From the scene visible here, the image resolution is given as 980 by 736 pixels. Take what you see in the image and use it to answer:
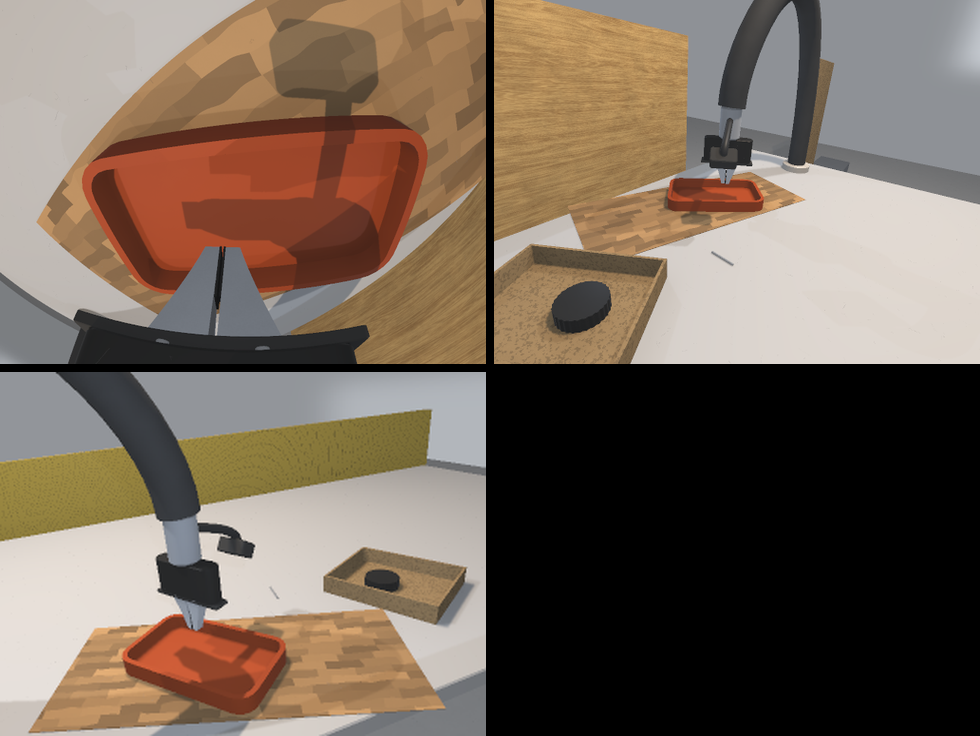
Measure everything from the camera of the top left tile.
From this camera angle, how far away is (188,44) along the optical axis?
0.340 ft

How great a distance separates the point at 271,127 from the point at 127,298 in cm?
26.9

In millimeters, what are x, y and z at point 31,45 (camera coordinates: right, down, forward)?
(-145, -94, 90)

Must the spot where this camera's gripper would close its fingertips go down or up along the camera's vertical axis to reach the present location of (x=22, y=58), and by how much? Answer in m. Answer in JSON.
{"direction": "up", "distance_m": 0.126}

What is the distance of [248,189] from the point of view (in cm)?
14.7

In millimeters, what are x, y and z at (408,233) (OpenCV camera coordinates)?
(159, 49, 179)

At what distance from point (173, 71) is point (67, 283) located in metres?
0.319

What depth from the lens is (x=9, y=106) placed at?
11.1cm

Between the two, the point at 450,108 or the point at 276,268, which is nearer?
the point at 450,108

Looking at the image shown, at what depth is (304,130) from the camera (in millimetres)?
106

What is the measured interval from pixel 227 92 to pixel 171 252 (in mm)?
134

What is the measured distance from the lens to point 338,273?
172 millimetres

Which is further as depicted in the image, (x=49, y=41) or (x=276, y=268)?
(x=276, y=268)

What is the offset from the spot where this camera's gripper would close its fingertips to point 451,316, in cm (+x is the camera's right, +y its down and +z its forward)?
(44.5, 24.4, 16.6)

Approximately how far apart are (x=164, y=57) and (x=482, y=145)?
26.0 centimetres

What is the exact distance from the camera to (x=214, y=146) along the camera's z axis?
0.108 metres

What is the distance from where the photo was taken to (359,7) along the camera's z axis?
0.088 meters

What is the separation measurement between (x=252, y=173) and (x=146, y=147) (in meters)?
0.064

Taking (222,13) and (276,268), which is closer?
(222,13)

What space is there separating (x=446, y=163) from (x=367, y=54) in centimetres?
11.9

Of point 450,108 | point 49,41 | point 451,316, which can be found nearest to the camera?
point 49,41

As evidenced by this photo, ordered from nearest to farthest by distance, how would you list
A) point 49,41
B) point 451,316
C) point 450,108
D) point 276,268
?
point 49,41 < point 450,108 < point 276,268 < point 451,316

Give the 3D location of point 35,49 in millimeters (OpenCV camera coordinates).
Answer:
(-141, -91, 92)

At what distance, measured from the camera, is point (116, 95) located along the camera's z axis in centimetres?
11.6

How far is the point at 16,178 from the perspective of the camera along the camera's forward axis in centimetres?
14.7

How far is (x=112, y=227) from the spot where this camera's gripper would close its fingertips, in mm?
85

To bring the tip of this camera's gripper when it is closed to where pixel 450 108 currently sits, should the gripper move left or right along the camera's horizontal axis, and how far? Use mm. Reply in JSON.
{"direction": "right", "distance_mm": 161}
